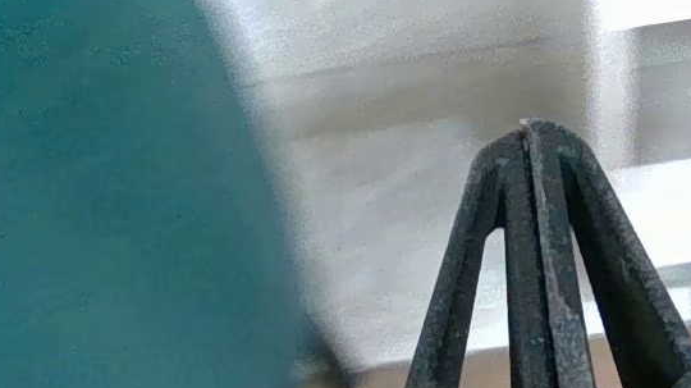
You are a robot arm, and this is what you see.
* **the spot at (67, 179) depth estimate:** 24 centimeters
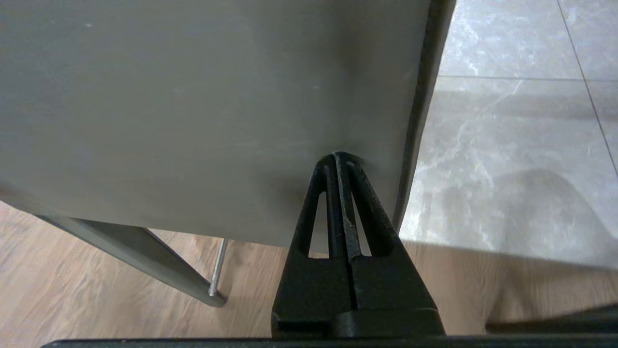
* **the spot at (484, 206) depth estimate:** 80 centimeters
